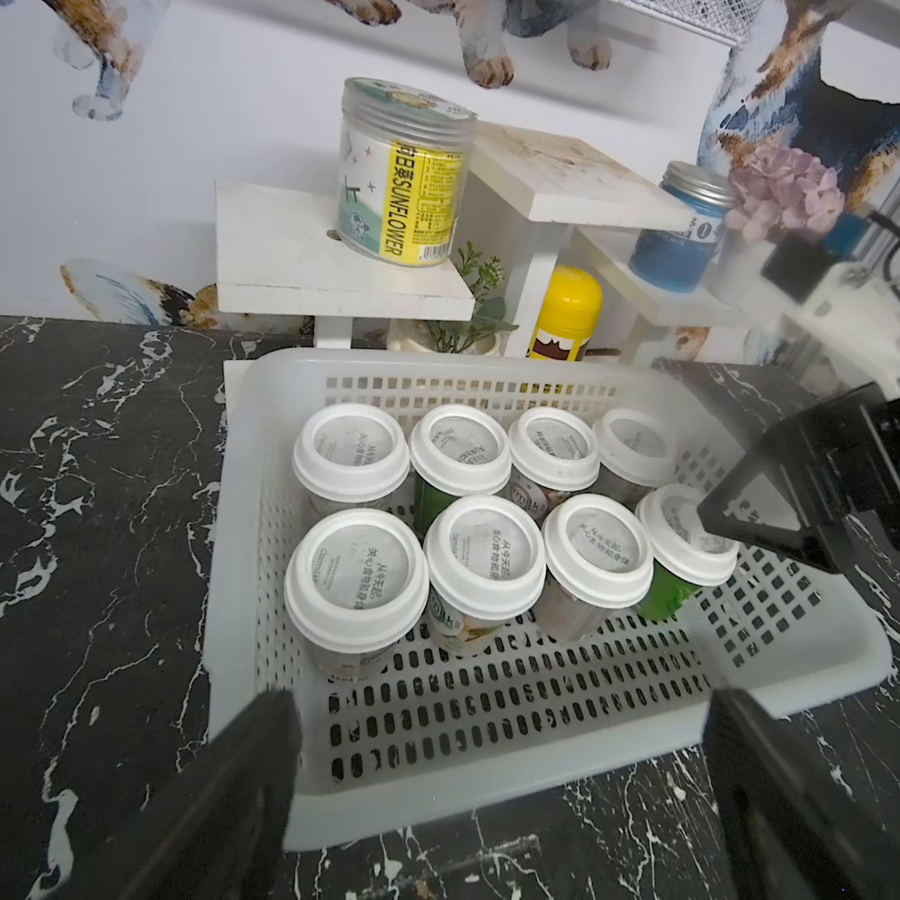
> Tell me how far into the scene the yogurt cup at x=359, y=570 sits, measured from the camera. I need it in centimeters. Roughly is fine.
~27 cm
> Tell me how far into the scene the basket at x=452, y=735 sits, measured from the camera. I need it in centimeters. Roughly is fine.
~29 cm
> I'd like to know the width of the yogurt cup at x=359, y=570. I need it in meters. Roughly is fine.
~0.07 m
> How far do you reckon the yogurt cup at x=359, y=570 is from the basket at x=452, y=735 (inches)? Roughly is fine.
~4 in
